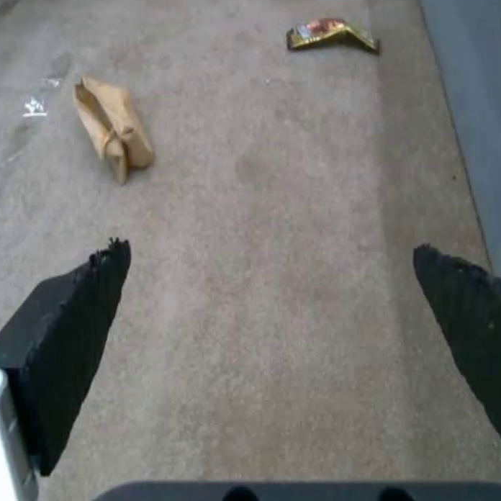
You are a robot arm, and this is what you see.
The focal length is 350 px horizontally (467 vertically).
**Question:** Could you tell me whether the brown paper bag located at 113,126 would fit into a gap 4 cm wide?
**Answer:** Nope

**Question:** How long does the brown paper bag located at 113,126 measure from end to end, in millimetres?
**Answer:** Approximately 161 mm

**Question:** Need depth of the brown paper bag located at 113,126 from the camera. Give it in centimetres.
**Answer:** Approximately 55.8 cm

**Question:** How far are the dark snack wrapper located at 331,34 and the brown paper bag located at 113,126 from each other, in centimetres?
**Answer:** Approximately 46.7 cm

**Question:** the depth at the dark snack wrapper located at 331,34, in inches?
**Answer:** Approximately 28.7 in

